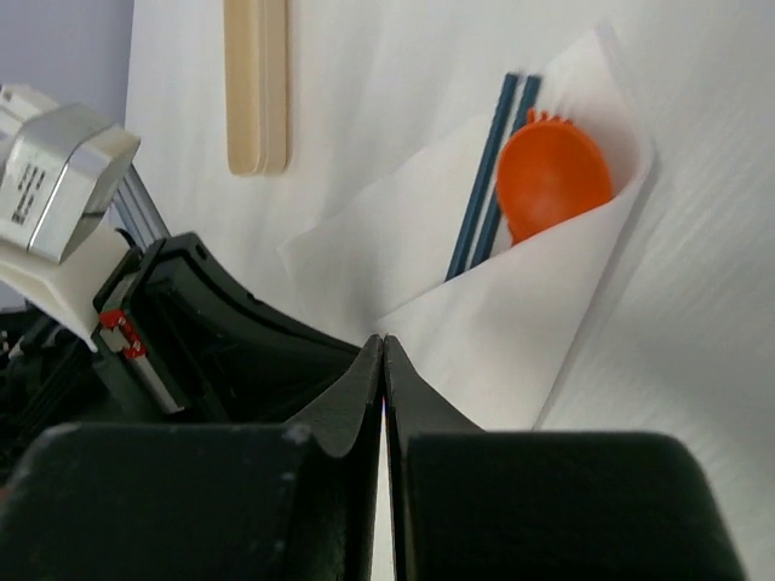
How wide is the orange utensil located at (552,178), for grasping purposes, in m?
I'd put it at 0.036 meters.
